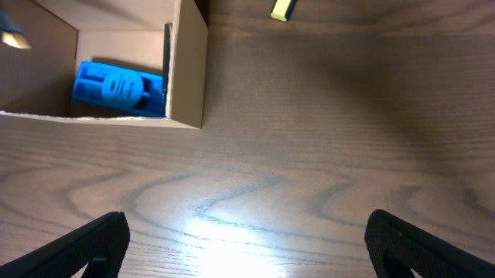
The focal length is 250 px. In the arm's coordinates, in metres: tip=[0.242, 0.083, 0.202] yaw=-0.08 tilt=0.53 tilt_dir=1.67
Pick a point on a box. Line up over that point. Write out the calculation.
Box: pixel (102, 31)
Where the gripper would land: (264, 183)
Gap right in the picture ~ -0.222 m
Gap up in the picture ~ 0.205 m
Picture right, in the arm's axes = (cos(yaw), sin(yaw)) = (cos(-0.08), sin(-0.08)) = (0.997, -0.080)
Picture up, in the arm's axes = (-sin(yaw), cos(yaw)) = (0.080, 0.997)
Move = gap right * picture right + gap up * picture up = -0.222 * (0.997, -0.080) + 0.205 * (0.080, 0.997) = (-0.205, 0.222) m
New position = tip + move = (0.242, 0.083) + (-0.205, 0.222) = (0.037, 0.305) m
Length of the move = sqrt((-0.205)**2 + 0.222**2) = 0.302 m
Lined up already (within 0.02 m)? 0.302 >= 0.02, so no
